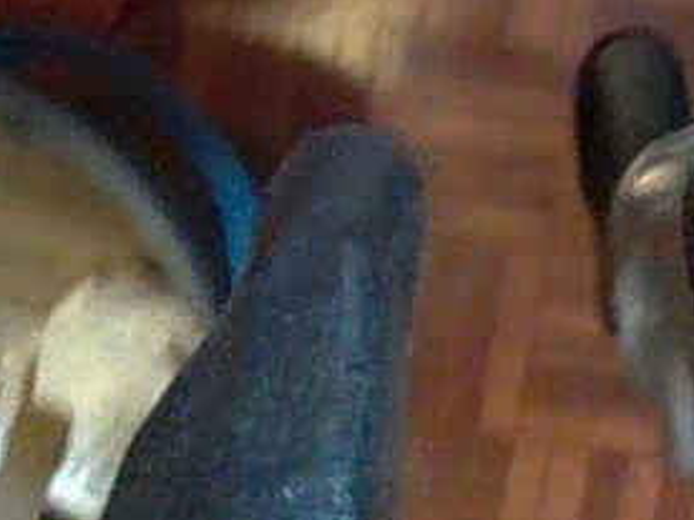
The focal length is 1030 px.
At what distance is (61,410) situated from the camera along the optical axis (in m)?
0.509

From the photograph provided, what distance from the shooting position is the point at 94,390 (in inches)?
19.67

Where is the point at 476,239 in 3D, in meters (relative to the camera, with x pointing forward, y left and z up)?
(0.661, -0.084, 0.013)

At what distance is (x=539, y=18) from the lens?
0.618 m

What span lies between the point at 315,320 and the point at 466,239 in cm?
59.9

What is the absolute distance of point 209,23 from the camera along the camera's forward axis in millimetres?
653

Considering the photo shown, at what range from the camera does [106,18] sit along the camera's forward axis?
1.871 feet

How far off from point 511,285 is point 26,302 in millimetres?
306

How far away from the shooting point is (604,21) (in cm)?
61.1

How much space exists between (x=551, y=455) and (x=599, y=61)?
266 millimetres

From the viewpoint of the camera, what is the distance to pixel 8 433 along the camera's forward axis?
511mm

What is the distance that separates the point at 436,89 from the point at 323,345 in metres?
0.589

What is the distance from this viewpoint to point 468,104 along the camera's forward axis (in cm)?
64.0

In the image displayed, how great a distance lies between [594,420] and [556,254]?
116 millimetres

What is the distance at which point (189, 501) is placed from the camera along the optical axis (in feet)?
0.200

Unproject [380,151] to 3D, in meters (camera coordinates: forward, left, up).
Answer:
(0.095, -0.003, 0.010)

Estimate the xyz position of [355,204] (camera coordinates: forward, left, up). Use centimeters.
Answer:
(8.3, -0.1, 0.5)
